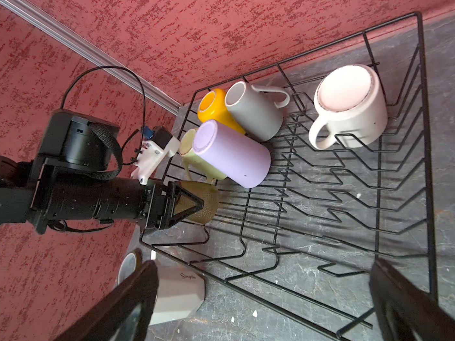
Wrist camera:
best vertical move in the frame to get closer to the white faceted mug at [349, 99]: up
The side of the image the grey mug at [254, 111] must move toward to reach the white faceted mug at [349, 99] is the right.
Pushing the white faceted mug at [349, 99] to the yellow cup at [211, 109] moves it, in depth from the camera, farther
Left/right direction to push the yellow cup at [211, 109] to the white faceted mug at [349, 99]: right.
